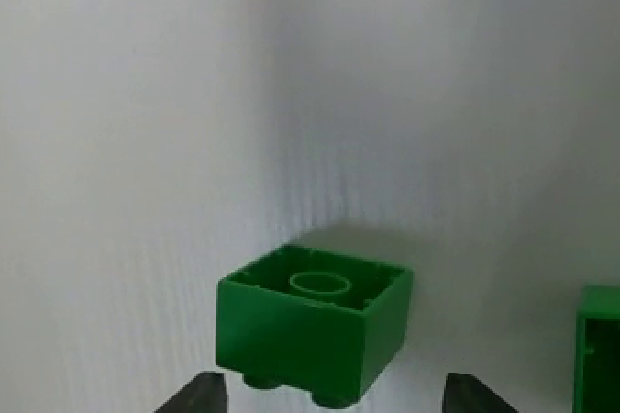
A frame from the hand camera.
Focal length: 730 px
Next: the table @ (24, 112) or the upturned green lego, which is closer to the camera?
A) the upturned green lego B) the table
A
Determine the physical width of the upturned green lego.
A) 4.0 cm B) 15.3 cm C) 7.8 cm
A
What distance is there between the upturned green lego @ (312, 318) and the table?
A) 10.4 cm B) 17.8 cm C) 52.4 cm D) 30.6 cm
A
